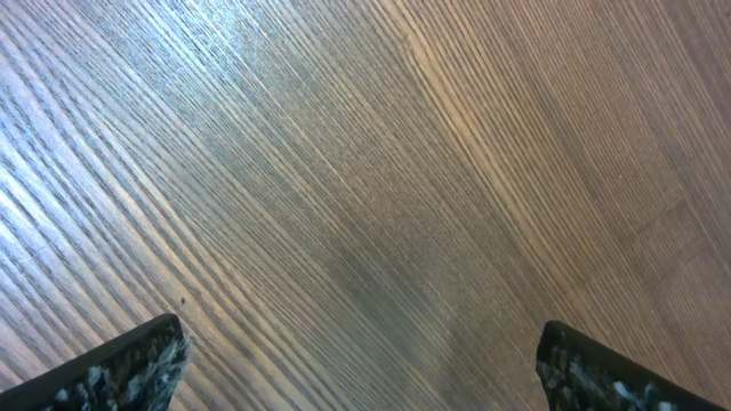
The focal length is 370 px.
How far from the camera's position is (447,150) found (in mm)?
182

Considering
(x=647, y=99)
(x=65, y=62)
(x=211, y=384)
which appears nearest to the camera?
(x=65, y=62)

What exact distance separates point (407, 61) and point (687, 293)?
0.22 metres

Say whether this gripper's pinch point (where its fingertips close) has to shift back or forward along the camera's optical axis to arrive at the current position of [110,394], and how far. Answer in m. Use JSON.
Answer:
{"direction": "back", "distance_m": 0.026}

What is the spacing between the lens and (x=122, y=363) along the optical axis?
71 mm

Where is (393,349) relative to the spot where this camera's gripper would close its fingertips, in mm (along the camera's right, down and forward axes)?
(15, 39, 94)

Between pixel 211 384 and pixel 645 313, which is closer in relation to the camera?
pixel 211 384

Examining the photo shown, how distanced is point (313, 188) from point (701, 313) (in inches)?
10.05

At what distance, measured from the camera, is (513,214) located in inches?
7.63

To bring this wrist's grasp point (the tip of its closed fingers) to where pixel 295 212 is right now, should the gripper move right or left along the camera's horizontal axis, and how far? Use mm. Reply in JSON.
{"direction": "left", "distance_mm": 32}

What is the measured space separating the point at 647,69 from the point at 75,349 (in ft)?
1.03

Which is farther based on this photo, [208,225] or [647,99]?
[647,99]

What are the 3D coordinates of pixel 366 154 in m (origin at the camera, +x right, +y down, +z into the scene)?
(0.000, -0.024, 0.174)

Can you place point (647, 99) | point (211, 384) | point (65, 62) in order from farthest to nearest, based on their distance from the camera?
point (647, 99) → point (211, 384) → point (65, 62)

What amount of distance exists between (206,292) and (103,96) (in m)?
0.09

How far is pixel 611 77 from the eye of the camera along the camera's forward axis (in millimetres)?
197

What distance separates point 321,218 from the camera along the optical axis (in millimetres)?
173

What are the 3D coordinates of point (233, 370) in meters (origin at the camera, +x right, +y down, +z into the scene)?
(-0.062, 0.077, 0.173)

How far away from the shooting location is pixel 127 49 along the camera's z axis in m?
0.15

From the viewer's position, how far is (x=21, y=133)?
14.4 centimetres

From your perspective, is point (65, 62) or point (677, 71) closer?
point (65, 62)

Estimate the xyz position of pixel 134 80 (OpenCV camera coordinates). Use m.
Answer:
(-0.095, -0.051, 0.150)

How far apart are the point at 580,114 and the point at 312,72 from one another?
0.14 m

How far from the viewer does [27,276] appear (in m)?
0.15

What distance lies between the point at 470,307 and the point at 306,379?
0.09 m

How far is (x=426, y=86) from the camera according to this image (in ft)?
0.58

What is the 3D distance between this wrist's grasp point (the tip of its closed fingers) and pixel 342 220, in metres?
0.09
